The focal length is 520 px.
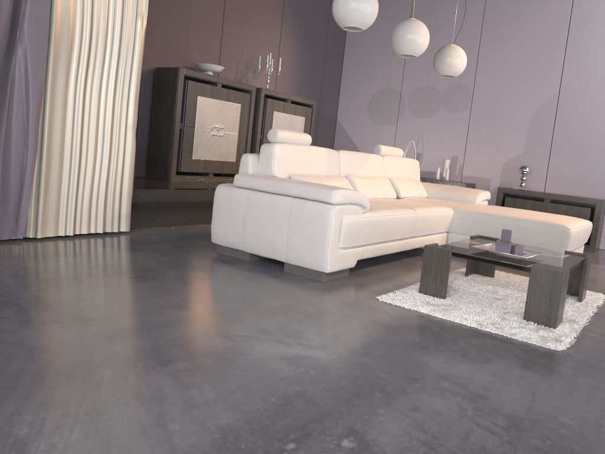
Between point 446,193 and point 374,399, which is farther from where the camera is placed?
point 446,193

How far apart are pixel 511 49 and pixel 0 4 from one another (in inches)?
217

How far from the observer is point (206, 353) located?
70.1 inches

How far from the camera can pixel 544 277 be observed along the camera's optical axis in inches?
98.5

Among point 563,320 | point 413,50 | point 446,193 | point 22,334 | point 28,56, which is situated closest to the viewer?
point 22,334

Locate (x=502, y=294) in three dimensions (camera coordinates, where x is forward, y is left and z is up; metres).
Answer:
(3.07, -1.17, -0.55)

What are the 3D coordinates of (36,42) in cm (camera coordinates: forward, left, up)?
(292, 148, 88)

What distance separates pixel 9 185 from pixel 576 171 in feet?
18.5

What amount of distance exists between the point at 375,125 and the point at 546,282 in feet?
16.9

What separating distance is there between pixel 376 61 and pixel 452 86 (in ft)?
3.96

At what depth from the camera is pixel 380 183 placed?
439 centimetres

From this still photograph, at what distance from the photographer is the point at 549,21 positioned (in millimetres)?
6086

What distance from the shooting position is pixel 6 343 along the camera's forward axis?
1.68 m

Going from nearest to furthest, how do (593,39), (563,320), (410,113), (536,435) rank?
1. (536,435)
2. (563,320)
3. (593,39)
4. (410,113)

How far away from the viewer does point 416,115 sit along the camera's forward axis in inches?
278

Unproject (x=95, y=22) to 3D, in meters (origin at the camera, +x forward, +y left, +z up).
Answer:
(3.35, 1.33, 1.14)

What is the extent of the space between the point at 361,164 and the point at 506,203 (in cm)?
251

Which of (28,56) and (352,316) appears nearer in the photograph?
(352,316)

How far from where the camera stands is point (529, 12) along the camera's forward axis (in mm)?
6213

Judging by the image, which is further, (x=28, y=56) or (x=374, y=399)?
(x=28, y=56)

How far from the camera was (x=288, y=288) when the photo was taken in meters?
2.74

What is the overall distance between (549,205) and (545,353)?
4000 mm

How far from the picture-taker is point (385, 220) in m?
3.32
